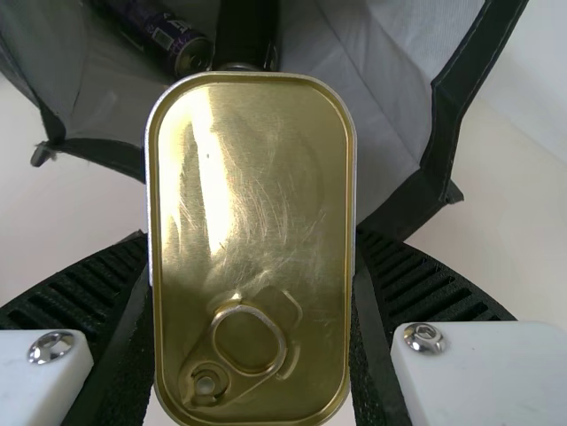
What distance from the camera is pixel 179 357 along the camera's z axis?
0.294 ft

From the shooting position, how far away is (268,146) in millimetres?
88

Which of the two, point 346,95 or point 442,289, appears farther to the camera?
point 346,95

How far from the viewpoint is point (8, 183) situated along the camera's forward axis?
33.6 cm

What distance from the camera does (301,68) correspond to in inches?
13.94

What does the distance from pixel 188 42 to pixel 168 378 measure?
12.68 inches

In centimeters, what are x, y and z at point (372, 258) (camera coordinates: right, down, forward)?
(2.4, 1.3, 9.6)

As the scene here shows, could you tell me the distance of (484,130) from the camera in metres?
0.373

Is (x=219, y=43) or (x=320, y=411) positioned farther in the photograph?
(x=219, y=43)

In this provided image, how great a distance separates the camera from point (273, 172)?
3.50 inches

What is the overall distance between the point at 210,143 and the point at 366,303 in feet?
0.178

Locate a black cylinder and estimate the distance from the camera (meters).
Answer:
(246, 36), 0.336 meters

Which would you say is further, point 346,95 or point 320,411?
point 346,95

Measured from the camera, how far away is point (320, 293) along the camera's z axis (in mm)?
91

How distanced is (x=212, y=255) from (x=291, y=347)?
0.032 meters

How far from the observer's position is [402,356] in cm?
6.0

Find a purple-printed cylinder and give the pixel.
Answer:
(160, 34)

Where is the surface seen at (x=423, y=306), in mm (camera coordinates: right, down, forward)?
(31, 21, 77)

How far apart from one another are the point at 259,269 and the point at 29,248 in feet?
1.029
